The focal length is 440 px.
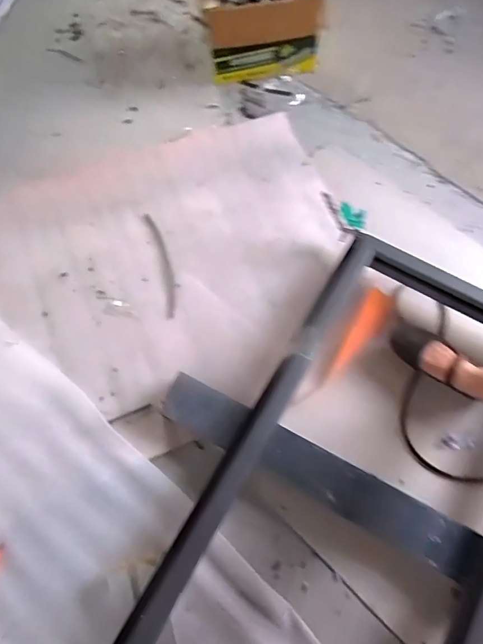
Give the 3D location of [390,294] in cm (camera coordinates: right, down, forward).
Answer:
(37.1, -6.9, 106.2)

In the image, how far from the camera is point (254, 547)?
914 millimetres

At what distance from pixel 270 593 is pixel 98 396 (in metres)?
0.558

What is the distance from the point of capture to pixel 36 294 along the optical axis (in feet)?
3.746

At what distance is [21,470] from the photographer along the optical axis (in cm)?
100.0

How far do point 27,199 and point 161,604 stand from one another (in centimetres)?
103.6

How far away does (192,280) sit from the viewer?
3.684 feet

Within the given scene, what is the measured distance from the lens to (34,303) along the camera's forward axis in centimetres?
113.4

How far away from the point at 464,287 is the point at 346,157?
0.537m

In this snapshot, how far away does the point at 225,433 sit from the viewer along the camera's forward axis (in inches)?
37.14

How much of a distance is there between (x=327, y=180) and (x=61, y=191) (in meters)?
0.741

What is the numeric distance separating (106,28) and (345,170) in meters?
0.949

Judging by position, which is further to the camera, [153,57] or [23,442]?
[153,57]

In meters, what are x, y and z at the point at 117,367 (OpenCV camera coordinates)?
(-0.292, 0.109, 1.062)

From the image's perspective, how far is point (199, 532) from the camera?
3.006ft

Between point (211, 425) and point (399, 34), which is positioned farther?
point (399, 34)

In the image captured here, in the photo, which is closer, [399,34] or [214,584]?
[214,584]

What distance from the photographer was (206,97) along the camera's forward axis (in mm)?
1363

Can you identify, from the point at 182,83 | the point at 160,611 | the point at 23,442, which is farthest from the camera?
the point at 182,83

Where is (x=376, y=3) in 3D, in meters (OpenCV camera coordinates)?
(0.470, -1.108, 1.469)

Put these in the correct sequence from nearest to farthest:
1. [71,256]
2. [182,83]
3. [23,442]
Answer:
[23,442], [71,256], [182,83]

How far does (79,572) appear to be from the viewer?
0.913 metres

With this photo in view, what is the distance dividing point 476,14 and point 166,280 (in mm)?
1391
